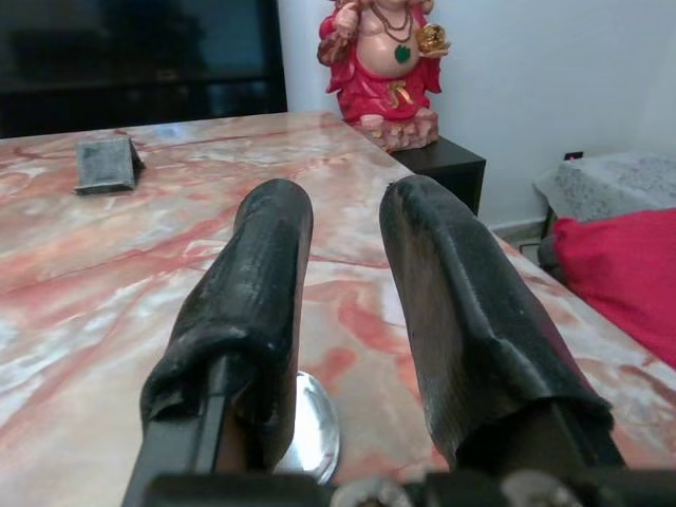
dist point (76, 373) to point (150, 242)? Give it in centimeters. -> About 15.7 cm.
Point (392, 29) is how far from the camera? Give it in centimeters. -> About 100.6 cm.
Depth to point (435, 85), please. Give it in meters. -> About 1.141 m.
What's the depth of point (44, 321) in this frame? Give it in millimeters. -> About 292 mm.
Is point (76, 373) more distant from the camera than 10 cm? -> Yes.
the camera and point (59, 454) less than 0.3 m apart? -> Yes.
